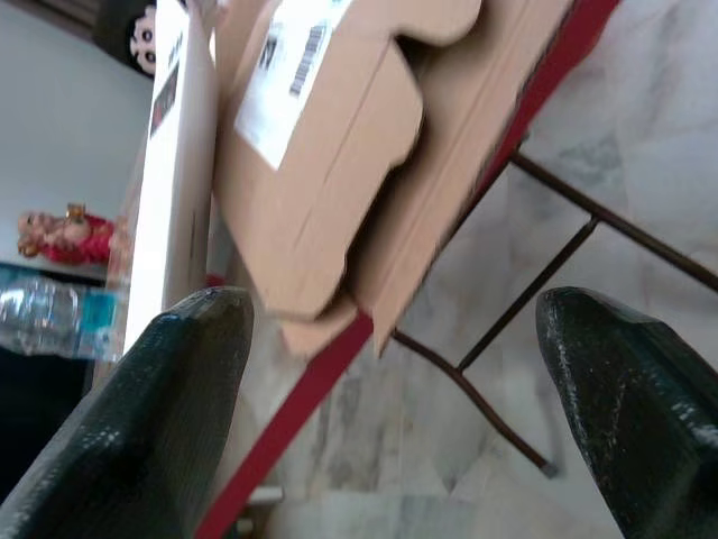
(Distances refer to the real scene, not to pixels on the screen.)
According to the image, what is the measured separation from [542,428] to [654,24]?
2.549ft

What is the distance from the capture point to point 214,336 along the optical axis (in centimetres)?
7.8

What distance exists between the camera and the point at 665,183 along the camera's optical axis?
0.789 m

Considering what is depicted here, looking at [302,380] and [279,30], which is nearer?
[302,380]

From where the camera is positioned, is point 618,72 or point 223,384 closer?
point 223,384

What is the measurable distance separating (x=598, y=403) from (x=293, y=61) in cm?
19.0

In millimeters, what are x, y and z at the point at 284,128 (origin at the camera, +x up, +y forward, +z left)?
(61, 198, 34)

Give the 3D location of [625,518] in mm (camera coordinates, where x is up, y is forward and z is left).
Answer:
(-39, 72, -41)

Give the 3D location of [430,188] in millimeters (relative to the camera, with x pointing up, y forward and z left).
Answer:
(22, 121, -18)

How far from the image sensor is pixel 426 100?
0.423 ft

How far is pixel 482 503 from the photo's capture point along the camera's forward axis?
905 millimetres

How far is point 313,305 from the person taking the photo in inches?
5.75

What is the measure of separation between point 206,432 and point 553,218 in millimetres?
940

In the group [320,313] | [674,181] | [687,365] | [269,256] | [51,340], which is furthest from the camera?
[674,181]

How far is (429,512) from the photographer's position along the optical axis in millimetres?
1005

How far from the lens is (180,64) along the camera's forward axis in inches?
9.16

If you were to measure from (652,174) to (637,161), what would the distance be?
0.124 feet

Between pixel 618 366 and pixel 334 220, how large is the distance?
0.095 meters

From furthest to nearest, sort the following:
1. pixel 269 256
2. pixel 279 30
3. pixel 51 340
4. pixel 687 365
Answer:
pixel 51 340 → pixel 279 30 → pixel 269 256 → pixel 687 365

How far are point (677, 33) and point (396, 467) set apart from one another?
1067 millimetres

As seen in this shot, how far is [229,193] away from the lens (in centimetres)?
24.2

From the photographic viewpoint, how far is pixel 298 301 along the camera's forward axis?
0.507 ft
